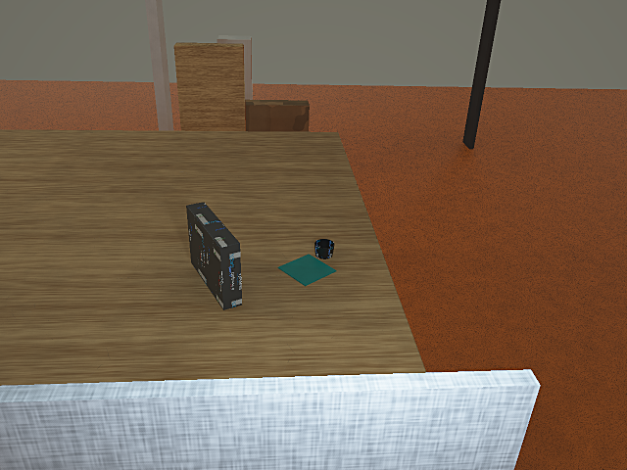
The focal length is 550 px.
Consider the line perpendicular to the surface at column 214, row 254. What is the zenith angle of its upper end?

90°

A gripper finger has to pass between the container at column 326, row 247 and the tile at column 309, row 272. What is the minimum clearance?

0.6 cm

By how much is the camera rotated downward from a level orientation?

29°

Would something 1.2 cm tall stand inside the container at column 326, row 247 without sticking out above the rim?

yes

